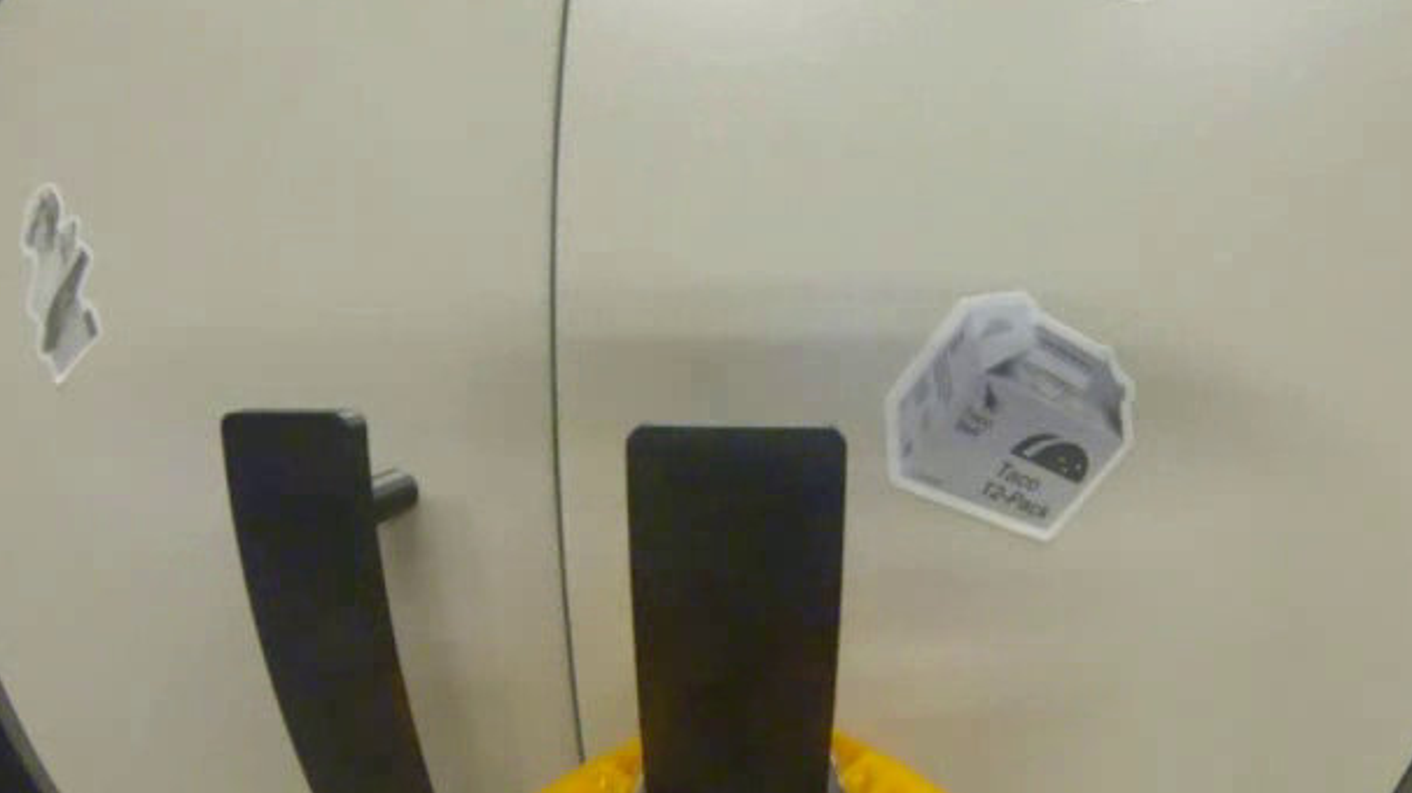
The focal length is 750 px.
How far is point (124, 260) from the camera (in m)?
0.138
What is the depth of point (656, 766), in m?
0.112
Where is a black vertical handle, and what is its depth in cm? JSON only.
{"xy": [734, 488], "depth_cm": 10.2}
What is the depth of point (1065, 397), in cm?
13.3
